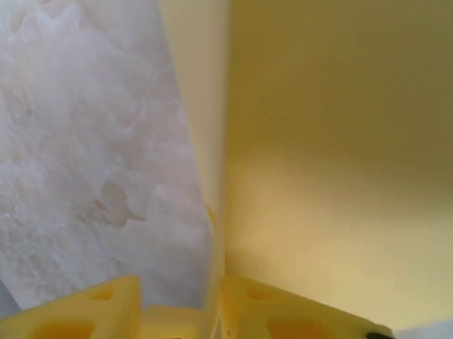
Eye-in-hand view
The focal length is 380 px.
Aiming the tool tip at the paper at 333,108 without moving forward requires 0.038 m to the right and 0.041 m up.
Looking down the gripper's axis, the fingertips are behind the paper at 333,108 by 0.020 m.
